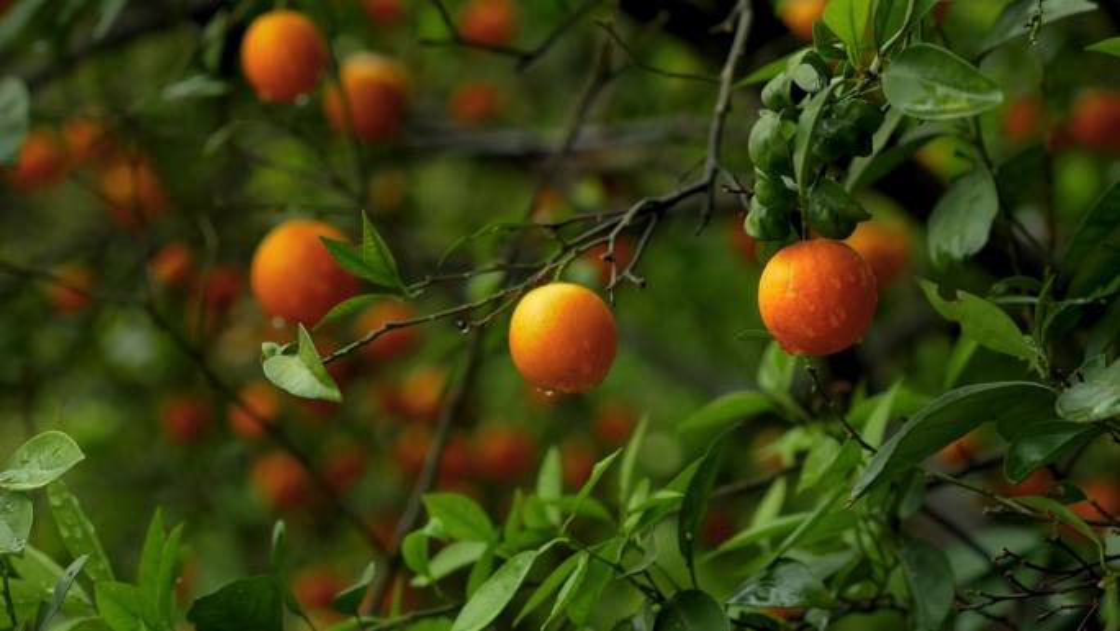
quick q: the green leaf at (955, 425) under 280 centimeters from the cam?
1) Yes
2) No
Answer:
1
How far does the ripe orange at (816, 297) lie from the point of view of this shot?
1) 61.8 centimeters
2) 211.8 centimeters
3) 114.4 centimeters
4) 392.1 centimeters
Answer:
3
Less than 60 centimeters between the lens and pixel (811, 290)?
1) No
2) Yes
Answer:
1
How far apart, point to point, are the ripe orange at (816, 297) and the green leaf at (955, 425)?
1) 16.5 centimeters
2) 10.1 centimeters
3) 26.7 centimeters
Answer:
2
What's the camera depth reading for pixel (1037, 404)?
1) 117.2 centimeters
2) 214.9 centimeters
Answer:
1
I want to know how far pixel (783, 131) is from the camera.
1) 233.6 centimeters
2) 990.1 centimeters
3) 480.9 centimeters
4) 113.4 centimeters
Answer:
4
